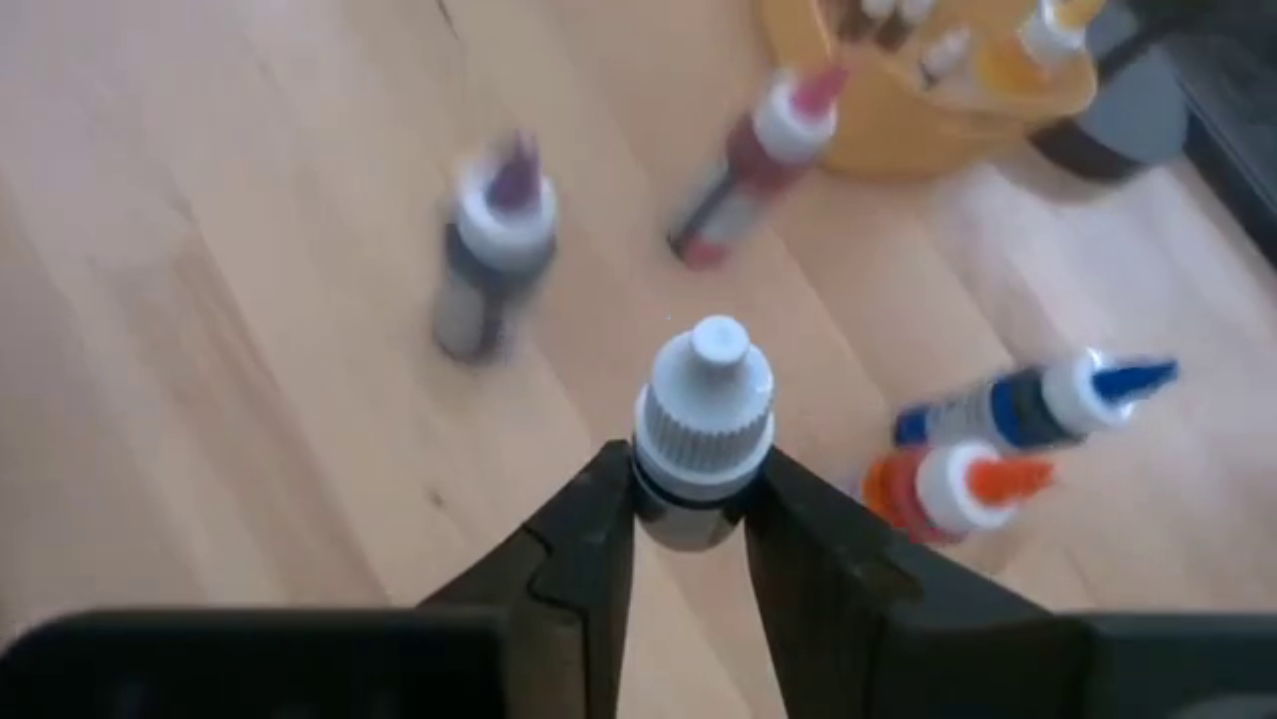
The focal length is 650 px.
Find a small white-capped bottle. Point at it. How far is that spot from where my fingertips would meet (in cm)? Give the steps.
Where the fingertips would meet: at (698, 468), depth ≈ 10.9 cm
Small white-capped bottle: at (703, 406), depth ≈ 8.4 cm
Forward = object depth − fingertip depth = 8.4 − 10.9 = -2.5 cm
Right of the fingertips ≈ -0.2 cm
Down from the fingertips ≈ -1.2 cm
Straight-line distance = √(forward² + right² + down²) = √((-2.5)² + (-0.2)² + (-1.2)²) = 2.8 cm
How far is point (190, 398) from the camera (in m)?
0.223
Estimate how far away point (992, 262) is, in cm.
37.6
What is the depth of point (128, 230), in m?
0.233
